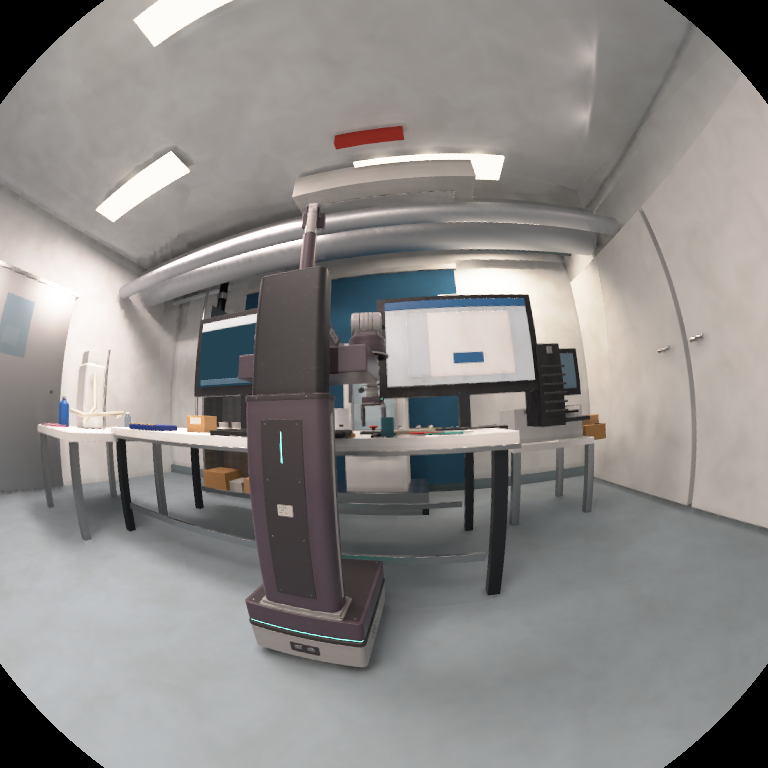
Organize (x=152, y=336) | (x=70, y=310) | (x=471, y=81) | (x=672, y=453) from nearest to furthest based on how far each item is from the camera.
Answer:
(x=471, y=81) → (x=672, y=453) → (x=70, y=310) → (x=152, y=336)

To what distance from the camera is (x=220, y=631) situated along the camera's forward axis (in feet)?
2.19

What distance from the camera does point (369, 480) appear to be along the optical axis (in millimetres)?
2392

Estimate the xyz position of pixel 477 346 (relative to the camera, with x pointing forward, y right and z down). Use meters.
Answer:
(1.520, 0.518, -0.208)

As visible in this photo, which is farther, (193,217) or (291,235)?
(193,217)

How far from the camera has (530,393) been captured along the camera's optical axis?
1613 mm

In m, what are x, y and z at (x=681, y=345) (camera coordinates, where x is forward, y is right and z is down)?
(1.260, 2.166, -0.280)

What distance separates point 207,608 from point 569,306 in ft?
14.31

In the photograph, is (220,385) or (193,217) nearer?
(220,385)

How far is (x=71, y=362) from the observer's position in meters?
1.90

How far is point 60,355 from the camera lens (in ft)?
5.47

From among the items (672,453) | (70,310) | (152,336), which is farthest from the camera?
(152,336)

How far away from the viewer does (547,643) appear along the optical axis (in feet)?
1.89

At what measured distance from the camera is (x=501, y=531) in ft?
3.32

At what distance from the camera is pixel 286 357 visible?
0.75 meters

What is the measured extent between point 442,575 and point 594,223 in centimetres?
297.8

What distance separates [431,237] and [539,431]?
196.9 cm

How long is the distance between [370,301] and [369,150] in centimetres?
174.9

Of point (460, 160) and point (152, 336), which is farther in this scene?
point (152, 336)

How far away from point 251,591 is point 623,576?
176.4 cm

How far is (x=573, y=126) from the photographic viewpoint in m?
1.29

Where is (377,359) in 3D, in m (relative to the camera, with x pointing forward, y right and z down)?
(0.998, -0.023, -0.086)

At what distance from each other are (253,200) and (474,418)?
338.0 centimetres
